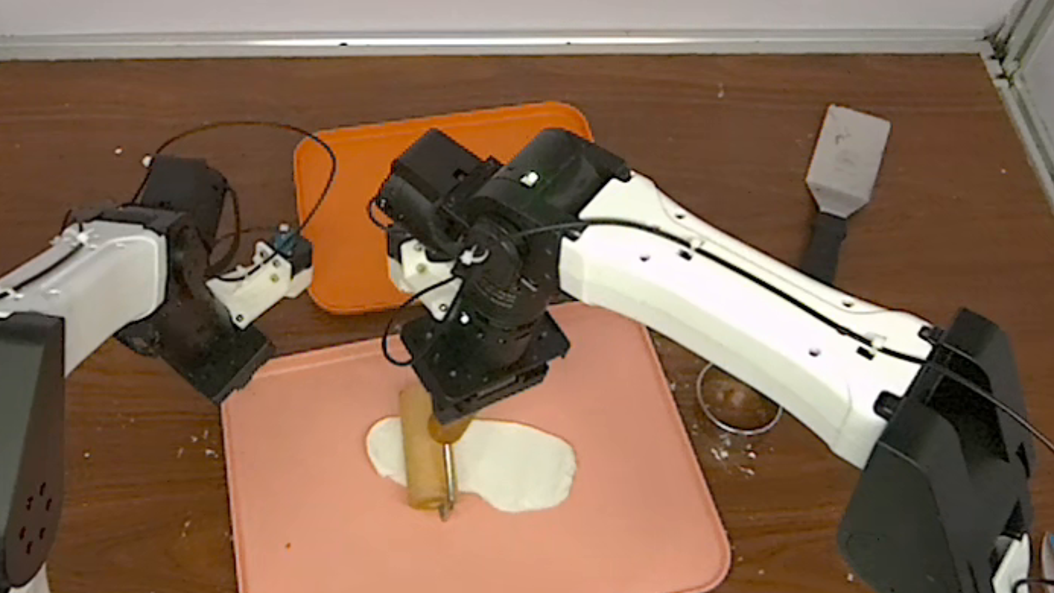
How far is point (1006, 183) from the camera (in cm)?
112.5
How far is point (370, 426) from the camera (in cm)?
92.8
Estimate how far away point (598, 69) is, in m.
1.221
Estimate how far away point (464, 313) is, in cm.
70.3
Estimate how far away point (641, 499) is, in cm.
88.8
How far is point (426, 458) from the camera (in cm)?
87.9
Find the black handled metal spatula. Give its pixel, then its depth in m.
(841, 175), 1.124 m
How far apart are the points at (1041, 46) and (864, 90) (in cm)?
21.7
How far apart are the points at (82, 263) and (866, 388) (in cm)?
42.7
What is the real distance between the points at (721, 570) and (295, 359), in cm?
38.5
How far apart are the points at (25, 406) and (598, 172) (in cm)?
31.5
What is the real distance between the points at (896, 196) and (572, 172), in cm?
63.6
